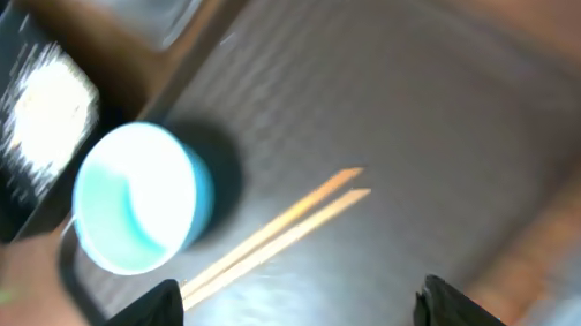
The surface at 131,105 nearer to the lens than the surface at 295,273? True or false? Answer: false
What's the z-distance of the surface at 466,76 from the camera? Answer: 25.5 centimeters
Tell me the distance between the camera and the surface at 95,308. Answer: 35.8 centimeters
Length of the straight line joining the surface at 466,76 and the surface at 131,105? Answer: 29.3 centimeters
